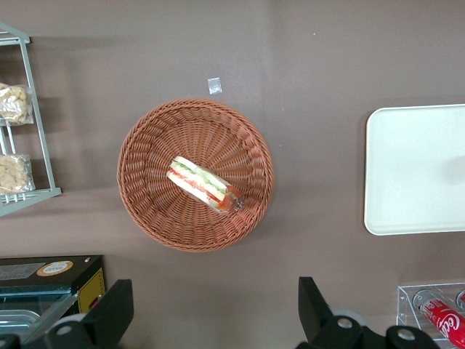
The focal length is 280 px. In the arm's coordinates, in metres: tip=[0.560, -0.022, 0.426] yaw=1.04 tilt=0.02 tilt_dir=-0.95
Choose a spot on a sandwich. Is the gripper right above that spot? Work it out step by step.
Sandwich: at (203, 184)
Where the gripper would land: (228, 167)
Error right in the picture ~ -0.042 m
Error up in the picture ~ -0.017 m
Picture right, in the arm's axes = (cos(yaw), sin(yaw)) = (cos(1.04), sin(1.04)) = (0.506, 0.862)
Picture up, in the arm's axes = (-sin(yaw), cos(yaw)) = (-0.862, 0.506)
Move = error right * picture right + error up * picture up = -0.042 * (0.506, 0.862) + (-0.017) * (-0.862, 0.506) = (-0.007, -0.045) m
New position = tip + move = (0.560, -0.022) + (-0.007, -0.045) = (0.553, -0.067) m
Distance to move = sqrt((-0.007)**2 + (-0.045)**2) = 0.046 m
Lined up (within 0.02 m)? 0.046 >= 0.02, so no
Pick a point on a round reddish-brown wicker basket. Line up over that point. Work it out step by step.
Round reddish-brown wicker basket: at (146, 197)
Where the gripper would land: (228, 167)
Error right in the picture ~ -0.170 m
Error up in the picture ~ -0.059 m
Picture right, in the arm's axes = (cos(yaw), sin(yaw)) = (cos(1.04), sin(1.04)) = (0.506, 0.862)
Picture up, in the arm's axes = (-sin(yaw), cos(yaw)) = (-0.862, 0.506)
Move = error right * picture right + error up * picture up = -0.170 * (0.506, 0.862) + (-0.059) * (-0.862, 0.506) = (-0.035, -0.176) m
New position = tip + move = (0.560, -0.022) + (-0.035, -0.176) = (0.525, -0.198) m
Distance to move = sqrt((-0.035)**2 + (-0.176)**2) = 0.179 m
Lined up before moving (within 0.02 m)? 0.179 >= 0.02, so no
